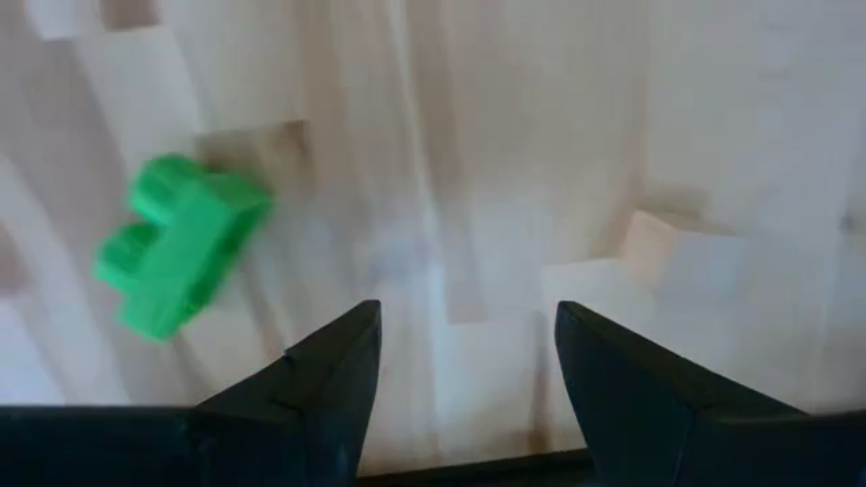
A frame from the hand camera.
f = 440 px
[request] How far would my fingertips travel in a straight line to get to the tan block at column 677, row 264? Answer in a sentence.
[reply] From the fingertips, the distance to the tan block at column 677, row 264 comes to 12.8 centimetres.
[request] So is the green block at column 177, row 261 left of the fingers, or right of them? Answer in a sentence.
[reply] To center on the green block at column 177, row 261, the arm must translate left.
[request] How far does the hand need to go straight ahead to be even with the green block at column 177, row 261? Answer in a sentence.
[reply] The approach depth from the fingertips to the green block at column 177, row 261 is about 4.4 centimetres.
